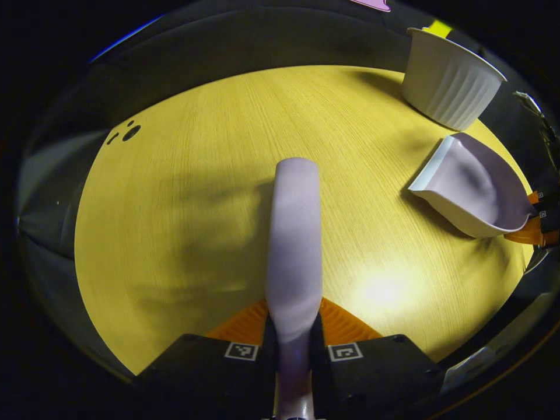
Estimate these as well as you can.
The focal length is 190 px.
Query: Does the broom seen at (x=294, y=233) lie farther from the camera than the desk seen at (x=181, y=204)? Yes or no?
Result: no
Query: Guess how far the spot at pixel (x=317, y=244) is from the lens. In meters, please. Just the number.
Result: 0.109
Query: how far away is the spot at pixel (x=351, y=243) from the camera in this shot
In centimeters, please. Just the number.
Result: 18.0
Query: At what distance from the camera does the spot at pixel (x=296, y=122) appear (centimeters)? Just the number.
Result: 24.7
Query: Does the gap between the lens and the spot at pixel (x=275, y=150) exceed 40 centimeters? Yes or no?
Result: no
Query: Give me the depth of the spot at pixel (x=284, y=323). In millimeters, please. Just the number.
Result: 88
